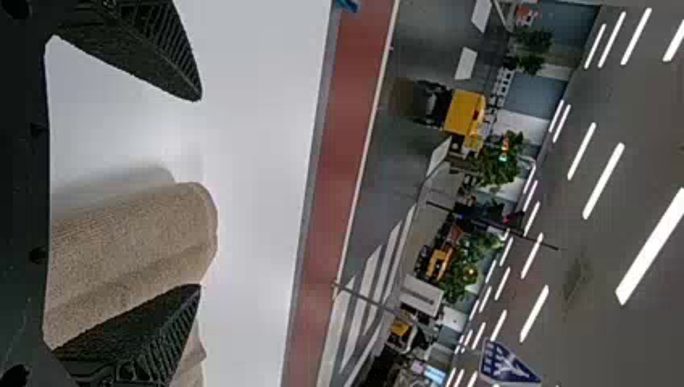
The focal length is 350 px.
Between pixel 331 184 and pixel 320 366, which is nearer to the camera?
pixel 331 184

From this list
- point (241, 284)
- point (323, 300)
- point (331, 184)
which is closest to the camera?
point (241, 284)

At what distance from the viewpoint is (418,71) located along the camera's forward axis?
403.6 centimetres

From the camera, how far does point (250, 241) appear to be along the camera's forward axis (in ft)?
1.556

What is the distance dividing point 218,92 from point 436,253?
9383 millimetres

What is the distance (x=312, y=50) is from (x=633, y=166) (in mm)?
5622

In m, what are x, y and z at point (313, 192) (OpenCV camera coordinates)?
(-0.207, 0.005, 2.551)

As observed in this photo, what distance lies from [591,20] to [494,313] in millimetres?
10774

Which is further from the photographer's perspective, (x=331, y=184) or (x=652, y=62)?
(x=652, y=62)

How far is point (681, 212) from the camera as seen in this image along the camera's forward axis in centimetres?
307.7

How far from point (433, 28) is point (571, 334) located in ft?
13.947

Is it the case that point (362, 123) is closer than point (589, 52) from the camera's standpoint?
Yes

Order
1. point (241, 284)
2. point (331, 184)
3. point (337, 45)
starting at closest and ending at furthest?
point (241, 284), point (337, 45), point (331, 184)

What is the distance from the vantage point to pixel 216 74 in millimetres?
332

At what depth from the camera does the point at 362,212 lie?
3.866 meters

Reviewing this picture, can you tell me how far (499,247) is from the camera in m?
13.878

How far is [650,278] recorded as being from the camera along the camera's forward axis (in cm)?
321.3

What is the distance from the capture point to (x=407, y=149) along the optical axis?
479.3 centimetres

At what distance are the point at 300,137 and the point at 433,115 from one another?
4539 millimetres

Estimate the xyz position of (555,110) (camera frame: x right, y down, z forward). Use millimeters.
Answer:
(8485, -3248, 13773)

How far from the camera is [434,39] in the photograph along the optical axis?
4.203 m

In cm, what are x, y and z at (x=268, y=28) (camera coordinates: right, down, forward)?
(-7.8, -17.4, 36.9)

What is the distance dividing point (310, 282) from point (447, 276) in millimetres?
8249
